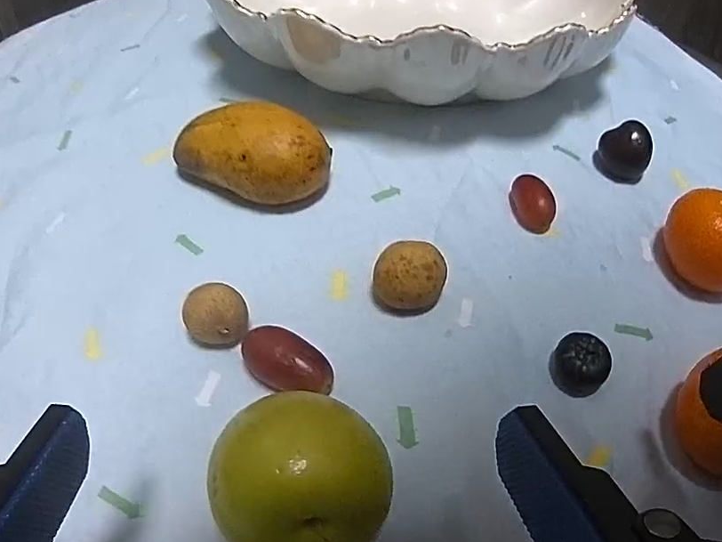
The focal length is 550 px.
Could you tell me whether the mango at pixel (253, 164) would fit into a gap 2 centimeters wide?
No.

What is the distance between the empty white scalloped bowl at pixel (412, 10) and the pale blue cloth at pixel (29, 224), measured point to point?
29.5 centimeters.

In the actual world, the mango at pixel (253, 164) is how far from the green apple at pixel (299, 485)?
14.1 centimeters.

